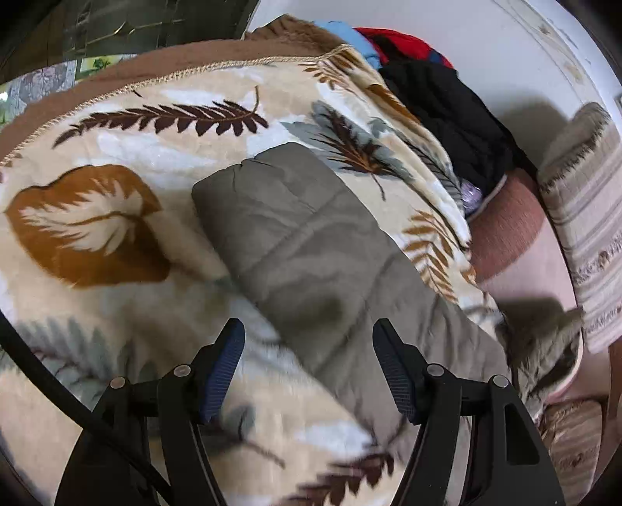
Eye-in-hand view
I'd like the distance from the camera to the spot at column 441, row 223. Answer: Approximately 305 mm.
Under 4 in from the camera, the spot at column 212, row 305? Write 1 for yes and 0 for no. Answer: 0
